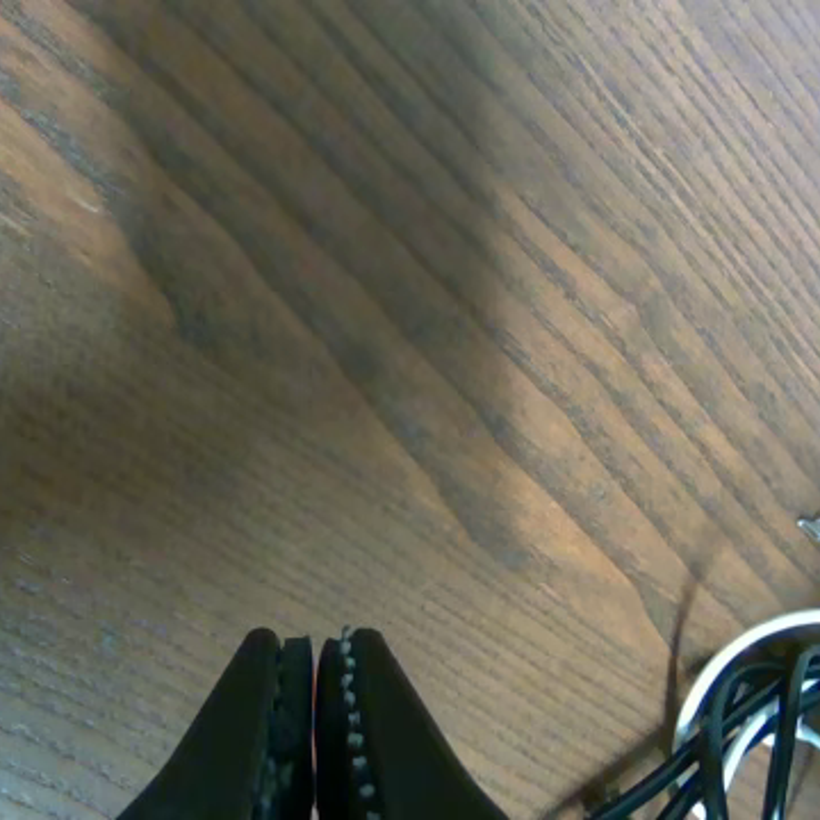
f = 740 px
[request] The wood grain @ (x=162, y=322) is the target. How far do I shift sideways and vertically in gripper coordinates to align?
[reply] 1.1 inches left and 1.1 inches up
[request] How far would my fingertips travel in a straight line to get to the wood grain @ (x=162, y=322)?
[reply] around 2.8 inches
